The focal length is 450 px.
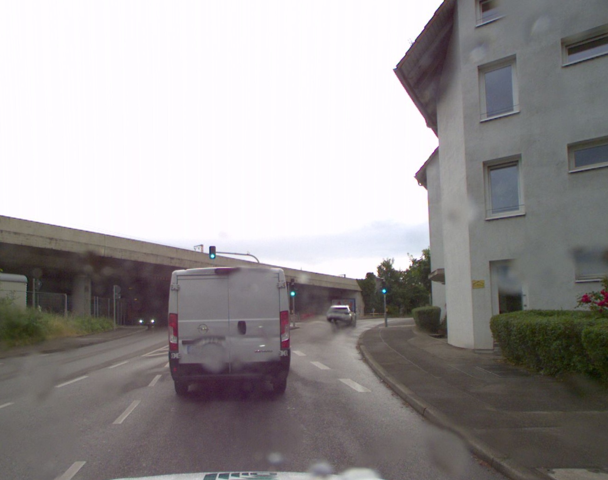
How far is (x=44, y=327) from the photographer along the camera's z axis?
20.0m

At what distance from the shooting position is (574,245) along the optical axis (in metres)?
12.4

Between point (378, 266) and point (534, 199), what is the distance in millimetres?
70570

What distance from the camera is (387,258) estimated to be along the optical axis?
83503 millimetres

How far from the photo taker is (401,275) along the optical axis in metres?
81.4

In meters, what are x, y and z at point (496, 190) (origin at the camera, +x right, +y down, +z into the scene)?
(5.18, -1.24, 13.87)

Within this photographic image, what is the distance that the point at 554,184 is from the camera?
12825 mm

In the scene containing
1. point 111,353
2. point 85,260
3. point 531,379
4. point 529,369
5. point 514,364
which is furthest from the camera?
point 85,260

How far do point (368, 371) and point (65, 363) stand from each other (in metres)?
8.63

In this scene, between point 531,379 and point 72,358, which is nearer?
point 531,379

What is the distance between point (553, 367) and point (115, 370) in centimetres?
945

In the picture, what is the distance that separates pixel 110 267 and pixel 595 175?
111 ft

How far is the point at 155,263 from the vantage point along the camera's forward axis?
1487 inches

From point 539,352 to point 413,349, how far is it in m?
5.20

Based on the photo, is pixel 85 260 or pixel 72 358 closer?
pixel 72 358

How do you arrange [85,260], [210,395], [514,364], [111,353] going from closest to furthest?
[210,395] < [514,364] < [111,353] < [85,260]

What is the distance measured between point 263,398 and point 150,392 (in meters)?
2.20

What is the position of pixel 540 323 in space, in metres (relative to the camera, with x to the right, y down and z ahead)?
(4.13, 1.55, 8.72)

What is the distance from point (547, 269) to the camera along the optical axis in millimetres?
12548

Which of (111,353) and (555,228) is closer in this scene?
(555,228)

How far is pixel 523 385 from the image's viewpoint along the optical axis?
7577 millimetres

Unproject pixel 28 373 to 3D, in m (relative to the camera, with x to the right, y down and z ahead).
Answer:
(-6.89, 3.24, 9.95)

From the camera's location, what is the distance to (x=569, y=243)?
12404 mm
